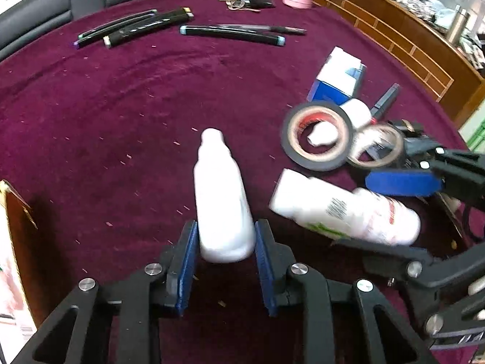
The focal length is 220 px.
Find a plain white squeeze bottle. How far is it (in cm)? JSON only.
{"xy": [222, 200], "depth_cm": 11.5}
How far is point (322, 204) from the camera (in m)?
0.125
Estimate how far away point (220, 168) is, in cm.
13.4
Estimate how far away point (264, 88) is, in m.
0.221
